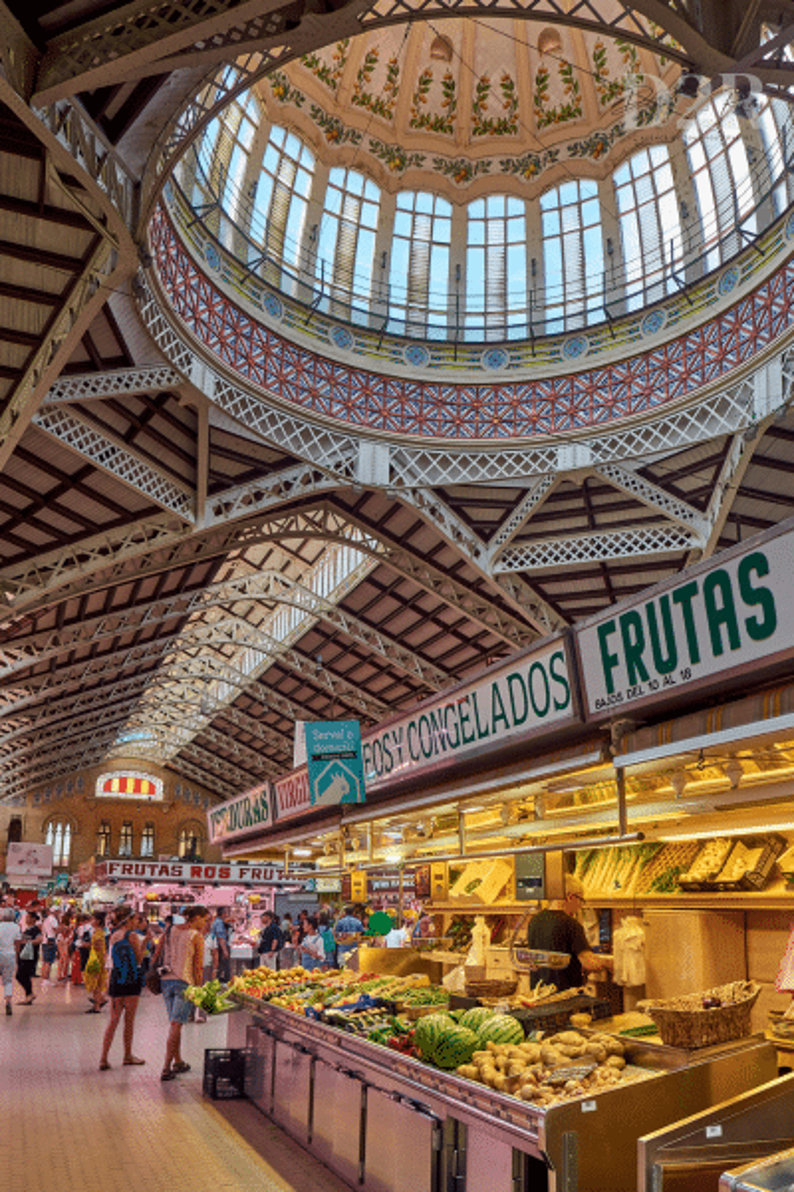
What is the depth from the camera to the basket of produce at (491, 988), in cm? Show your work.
Edge pixels: (465, 986), (516, 989)
Actual size across the view ≈ 34.5 cm
Size in pixels = √((516 − 465)² + (989 − 986)²) = 51 px
Focal length ≈ 940 px
Depth = focal length × actual size / size in pixels = 940 × 34.5 / 51 = 635.9 cm
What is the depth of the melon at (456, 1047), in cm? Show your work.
Edge pixels: (435, 1047), (479, 1047)
Actual size across the view ≈ 23.0 cm
Size in pixels = 479 − 435 = 44 px
Depth = focal length × actual size / size in pixels = 940 × 23.0 / 44 = 491.4 cm
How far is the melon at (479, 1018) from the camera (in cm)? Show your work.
Edge pixels: (458, 1022), (495, 1012)
Actual size across the view ≈ 21.5 cm
Size in pixels = √((495 − 458)² + (1022 − 1012)²) = 38 px
Depth = focal length × actual size / size in pixels = 940 × 21.5 / 38 = 531.8 cm
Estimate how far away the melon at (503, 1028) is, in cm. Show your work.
Edge pixels: (476, 1031), (524, 1031)
Actual size across the view ≈ 25.3 cm
Size in pixels = 524 − 476 = 48 px
Depth = focal length × actual size / size in pixels = 940 × 25.3 / 48 = 495.5 cm
